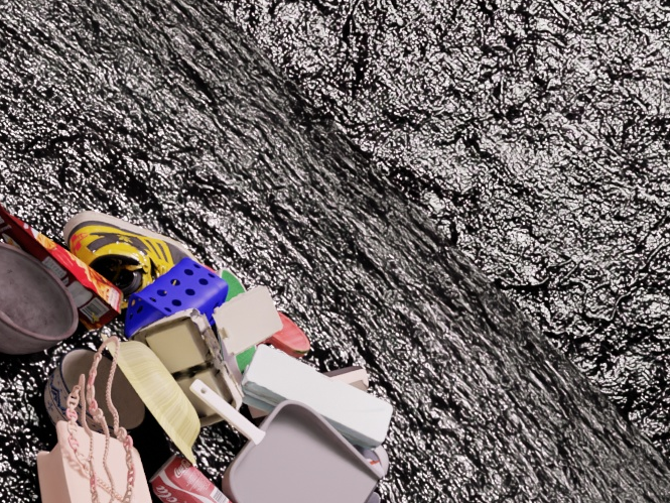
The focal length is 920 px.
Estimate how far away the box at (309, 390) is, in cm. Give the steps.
Edge pixels: (246, 369), (386, 437)
Actual span ≈ 20.2 cm
Span in the image = √((386 - 246)² + (437 - 369)²) = 156 px
Distance from the camera = focal length · actual span / span in the image = 920 · 20.2 / 156 = 119.1 cm
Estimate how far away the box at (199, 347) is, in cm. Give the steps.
Edge pixels: (175, 381), (274, 302)
Actual span ≈ 15.6 cm
Span in the image = √((274 - 175)² + (381 - 302)²) = 127 px
Distance from the camera = focal length · actual span / span in the image = 920 · 15.6 / 127 = 113.0 cm
